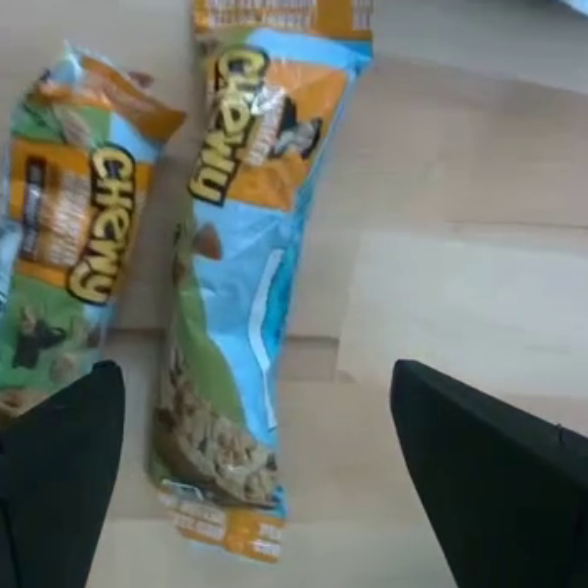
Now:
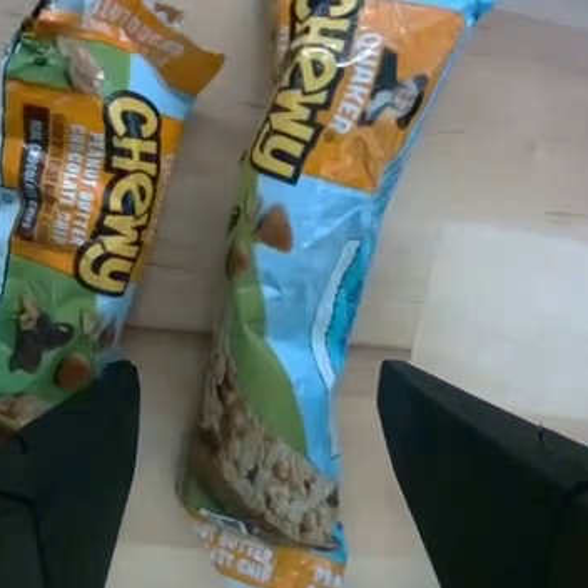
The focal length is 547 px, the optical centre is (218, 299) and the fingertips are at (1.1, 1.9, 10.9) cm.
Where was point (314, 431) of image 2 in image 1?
[252, 407]
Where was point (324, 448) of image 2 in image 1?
[261, 421]
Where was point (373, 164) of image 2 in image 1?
[285, 189]
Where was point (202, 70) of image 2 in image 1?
[169, 124]
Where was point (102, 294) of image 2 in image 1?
[89, 304]
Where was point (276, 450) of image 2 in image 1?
[219, 423]
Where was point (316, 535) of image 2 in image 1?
[259, 495]
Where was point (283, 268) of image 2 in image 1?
[216, 273]
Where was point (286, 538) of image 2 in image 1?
[234, 499]
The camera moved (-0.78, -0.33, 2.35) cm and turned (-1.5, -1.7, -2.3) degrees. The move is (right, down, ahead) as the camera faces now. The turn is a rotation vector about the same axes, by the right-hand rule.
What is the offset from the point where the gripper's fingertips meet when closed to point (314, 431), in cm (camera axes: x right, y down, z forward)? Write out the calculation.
Same point in image 1: (252, 407)
Lens distortion: small
Without the rotation = (252, 407) rotated by (1.5, 1.7, 2.3) degrees = (264, 394)
Disparity in x = 264 - 314 = -50 px
Pixels from centre = 264 - 218 = 46 px
Depth = (focal length × move right - pixels from centre × move ahead) / disparity = (547 × (-0.78) - 46 × 2.35) / (-50) = (-426.66 - 108.1) / (-50) = -534.76 / (-50) = 10.7 cm
Right of the camera = (x - centre x) × depth / focal length = (314 - 218) × 10.7 / 547 = 1.9 cm
Down from the camera = (y - centre y) × depth / focal length = (431 - 299) × 10.7 / 547 = 2.6 cm
Offset = (right, down, depth) - fingertips = (1.9, 2.6, 10.7) - (1.1, 1.9, 10.9) = (0.8, 0.7, -0.2) cm
Would closing now pinch that exact spot? yes
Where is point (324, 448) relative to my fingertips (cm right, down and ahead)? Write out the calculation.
Same point in image 1: (261, 421)
Lens distortion: small
Without the rotation = (261, 421) rotated by (1.5, 1.7, 2.3) degrees = (272, 408)
Disparity in x = 272 - 324 = -52 px
Pixels from centre = 272 - 218 = 54 px
Depth = (focal length × move right - pixels from centre × move ahead) / disparity = (547 × (-0.78) - 54 × 2.35) / (-52) = (-426.66 - 126.9) / (-52) = -553.56 / (-52) = 10.6 cm
Right of the camera = (x - centre x) × depth / focal length = (324 - 218) × 10.6 / 547 = 2.1 cm
Down from the camera = (y - centre y) × depth / focal length = (448 - 299) × 10.6 / 547 = 2.9 cm
Offset = (right, down, depth) - fingertips = (2.1, 2.9, 10.6) - (1.1, 1.9, 10.9) = (1.0, 1.0, -0.3) cm
Would closing now pinch that exact spot? yes
